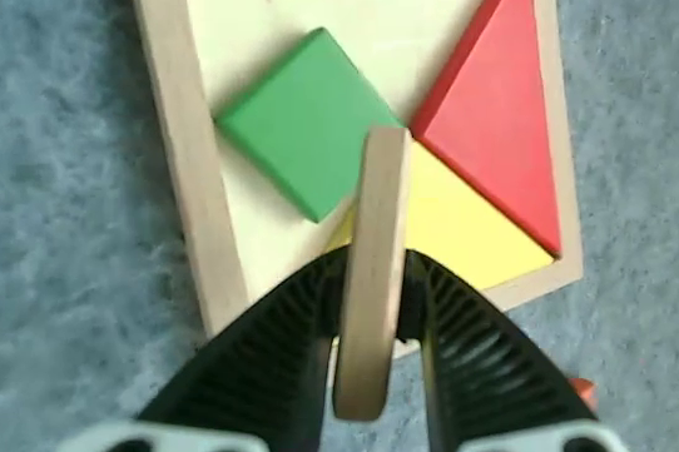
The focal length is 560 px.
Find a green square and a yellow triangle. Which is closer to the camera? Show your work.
Green square: at (305, 123), depth ≈ 13.9 cm
Yellow triangle: at (467, 220), depth ≈ 17.1 cm
Comparison: 13.9 < 17.1
Answer: green square
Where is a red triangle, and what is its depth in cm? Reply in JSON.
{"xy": [499, 125], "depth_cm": 17.6}
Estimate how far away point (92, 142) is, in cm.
12.4
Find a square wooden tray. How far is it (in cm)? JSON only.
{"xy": [149, 45], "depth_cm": 12.1}
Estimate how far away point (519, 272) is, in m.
0.186
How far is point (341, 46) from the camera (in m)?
0.144
